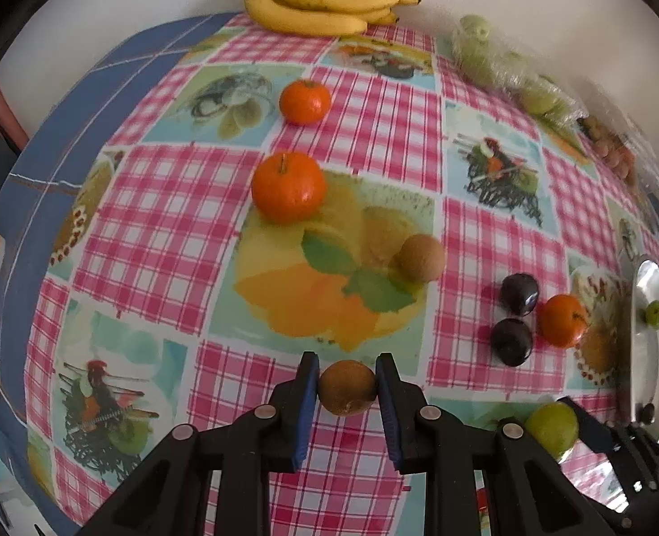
(1) depth check: the spot at (528, 317) vs the spot at (412, 491), which is farther
Solution: spot at (528, 317)
(2) What's the distance from my viewpoint to the spot at (332, 172)? Report lengths in cm. Round it. Just the number.
Solution: 17
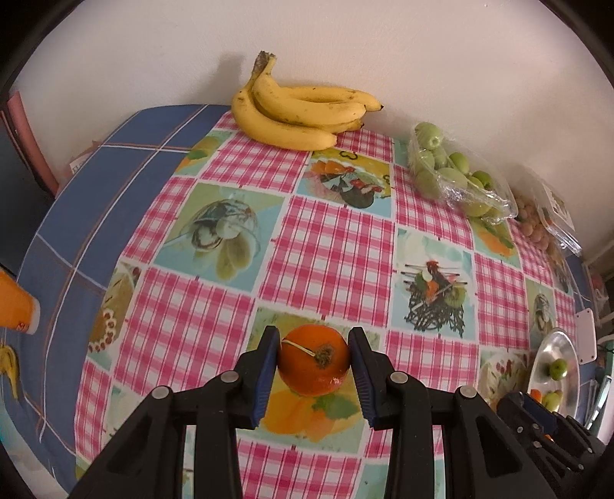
(3) What's the distance from my viewpoint to the spot at (287, 309)? Report lengths in cm. Round it. Just the number.
Solution: 20
